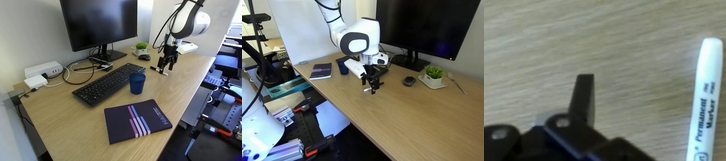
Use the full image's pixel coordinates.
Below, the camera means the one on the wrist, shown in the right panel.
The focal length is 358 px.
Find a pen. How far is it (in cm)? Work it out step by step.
Position in the image: (706, 101)
Endpoints: (693, 100), (718, 103)
Span in pixels = √((718 − 693)² + (103 − 100)²) = 25 px
Physical span ≈ 1.2 cm
Distance from the camera = focal length × physical span / span in pixels = 358 × 1.2 / 25 = 17.2 cm
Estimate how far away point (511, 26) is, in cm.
16.4
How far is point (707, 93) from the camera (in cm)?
16.8
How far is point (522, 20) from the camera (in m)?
0.163
